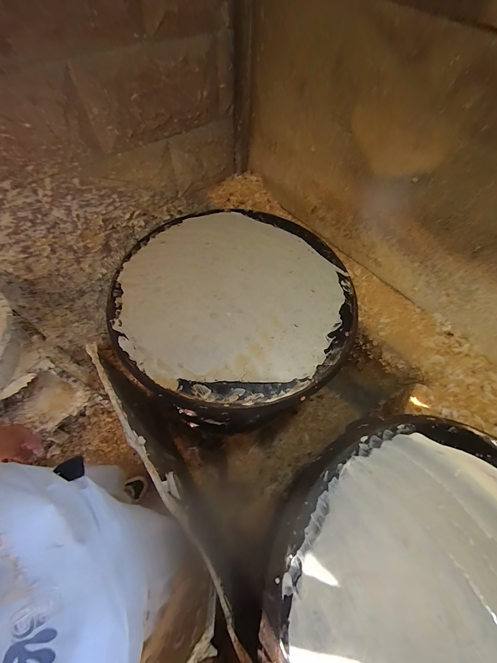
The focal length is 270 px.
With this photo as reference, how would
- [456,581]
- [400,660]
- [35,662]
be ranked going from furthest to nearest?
[456,581], [400,660], [35,662]

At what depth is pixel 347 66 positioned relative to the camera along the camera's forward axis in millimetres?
638

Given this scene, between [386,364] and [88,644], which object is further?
[386,364]

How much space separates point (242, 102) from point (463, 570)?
1289 mm

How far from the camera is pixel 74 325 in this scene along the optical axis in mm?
1038

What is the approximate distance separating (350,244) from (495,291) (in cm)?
40.7

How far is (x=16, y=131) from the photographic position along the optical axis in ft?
1.846

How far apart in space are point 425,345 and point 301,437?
594 millimetres

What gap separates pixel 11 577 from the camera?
0.204m

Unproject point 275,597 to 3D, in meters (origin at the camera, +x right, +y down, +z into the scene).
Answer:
(0.042, 0.410, 0.416)

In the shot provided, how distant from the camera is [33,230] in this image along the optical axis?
2.410 feet

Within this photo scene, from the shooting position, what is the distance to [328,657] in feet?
1.233

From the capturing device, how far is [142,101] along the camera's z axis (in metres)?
0.702

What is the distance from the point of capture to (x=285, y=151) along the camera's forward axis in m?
0.892

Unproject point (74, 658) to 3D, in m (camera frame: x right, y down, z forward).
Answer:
(-0.124, 0.234, 0.193)

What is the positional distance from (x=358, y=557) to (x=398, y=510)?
0.104 meters

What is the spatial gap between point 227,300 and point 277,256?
0.208m

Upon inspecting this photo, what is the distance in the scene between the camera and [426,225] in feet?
2.274

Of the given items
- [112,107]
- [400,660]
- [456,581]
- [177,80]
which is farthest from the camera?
[177,80]

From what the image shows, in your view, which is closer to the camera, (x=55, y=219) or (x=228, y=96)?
(x=55, y=219)

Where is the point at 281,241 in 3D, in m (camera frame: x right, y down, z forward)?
(0.097, -0.260, 0.781)

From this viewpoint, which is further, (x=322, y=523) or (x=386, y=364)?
(x=386, y=364)

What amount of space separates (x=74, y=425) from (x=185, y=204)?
40.65 inches
